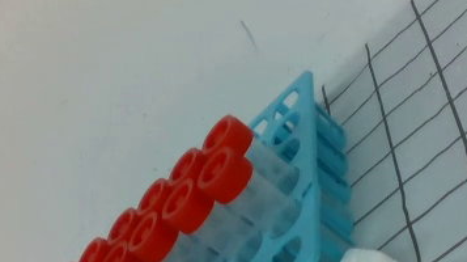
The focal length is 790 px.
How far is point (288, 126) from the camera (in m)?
0.51
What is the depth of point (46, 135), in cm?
60.3
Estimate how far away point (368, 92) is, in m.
0.53
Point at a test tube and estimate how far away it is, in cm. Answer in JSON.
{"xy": [230, 178], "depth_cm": 39.8}
